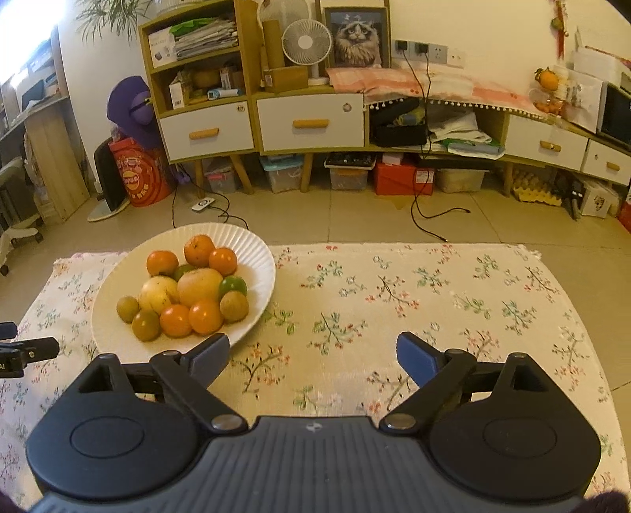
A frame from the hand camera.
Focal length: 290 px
<question>What does the yellow fruit at <233, 307> measure across? In inches, please. Return JSON.</question>
<answer>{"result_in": 1.0}</answer>
<question>Using depth, how far is the yellow fruit at <233, 307> from the green fruit at <231, 283>? In inches, please. Return JSON.</question>
<answer>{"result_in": 1.3}</answer>
<question>Find the distance between the flowered cloth at <318, 353> and the camera. In inches, please. Return JSON.</question>
<answer>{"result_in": 9.9}</answer>
